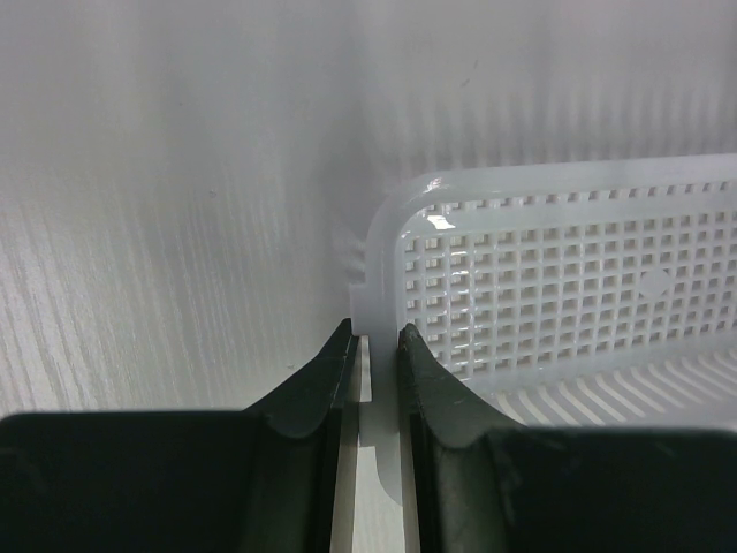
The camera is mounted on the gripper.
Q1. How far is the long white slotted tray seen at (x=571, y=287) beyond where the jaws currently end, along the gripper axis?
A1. 30 mm

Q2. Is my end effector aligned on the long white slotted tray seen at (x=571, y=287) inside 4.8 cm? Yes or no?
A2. no

